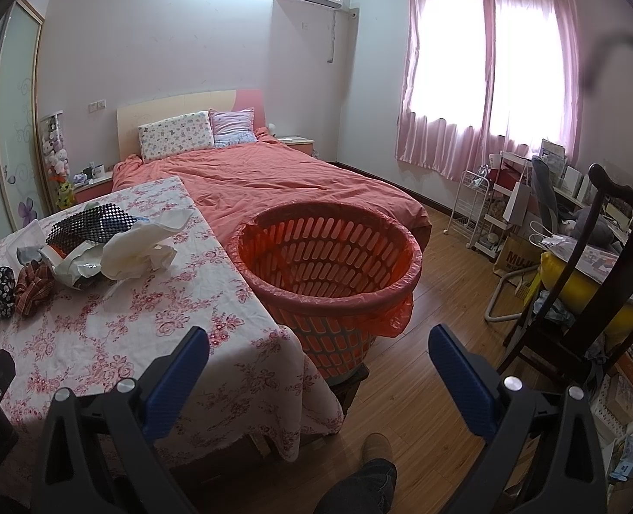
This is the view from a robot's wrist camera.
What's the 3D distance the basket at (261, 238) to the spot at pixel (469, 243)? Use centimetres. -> 190.8
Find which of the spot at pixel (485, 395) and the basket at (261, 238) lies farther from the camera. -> basket at (261, 238)
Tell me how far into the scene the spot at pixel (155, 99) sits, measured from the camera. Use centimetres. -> 179.1
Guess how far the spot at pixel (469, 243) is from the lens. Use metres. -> 1.846
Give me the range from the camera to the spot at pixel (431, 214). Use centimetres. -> 234.2
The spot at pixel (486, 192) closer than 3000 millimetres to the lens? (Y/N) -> Y.
